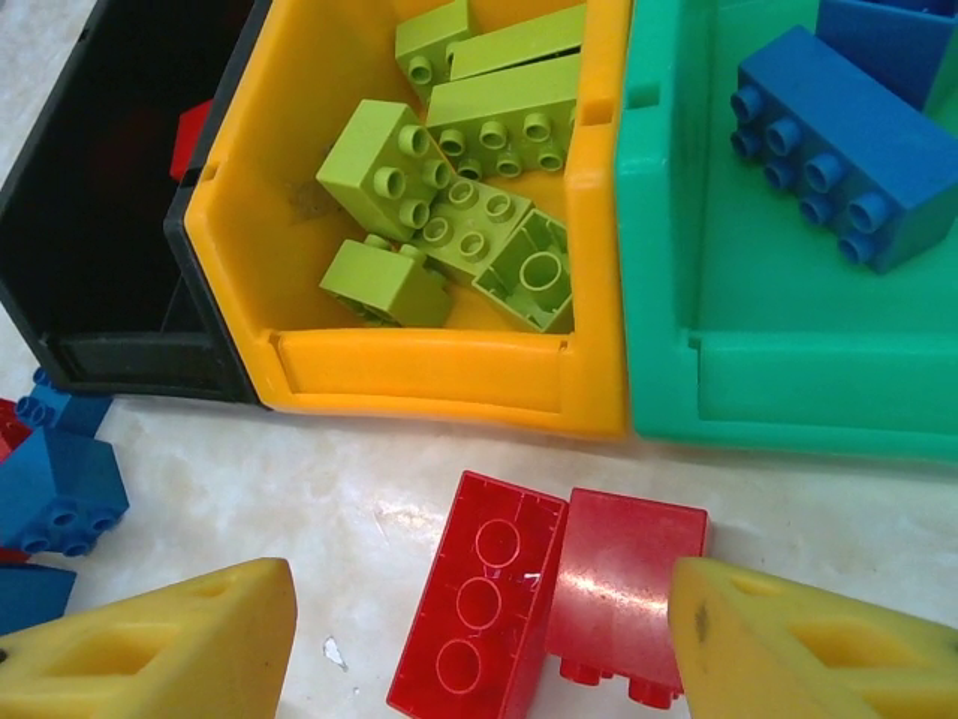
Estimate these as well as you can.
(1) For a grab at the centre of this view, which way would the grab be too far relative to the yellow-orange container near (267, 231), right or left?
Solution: Right
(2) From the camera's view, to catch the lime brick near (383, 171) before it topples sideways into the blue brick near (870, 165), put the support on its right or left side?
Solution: Right
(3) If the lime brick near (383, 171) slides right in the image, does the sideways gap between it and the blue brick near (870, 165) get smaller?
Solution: Yes
